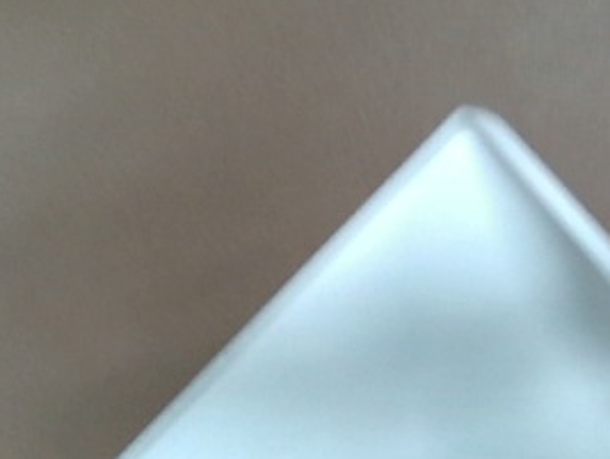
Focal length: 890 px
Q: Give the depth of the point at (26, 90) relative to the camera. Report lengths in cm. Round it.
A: approx. 35 cm
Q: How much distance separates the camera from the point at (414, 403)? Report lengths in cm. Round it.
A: approx. 24 cm
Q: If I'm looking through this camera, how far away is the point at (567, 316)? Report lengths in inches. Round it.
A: approx. 9 in
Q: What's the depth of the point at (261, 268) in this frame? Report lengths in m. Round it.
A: approx. 0.34 m
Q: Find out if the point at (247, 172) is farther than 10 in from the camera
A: yes
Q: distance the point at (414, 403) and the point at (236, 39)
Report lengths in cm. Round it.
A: approx. 15 cm
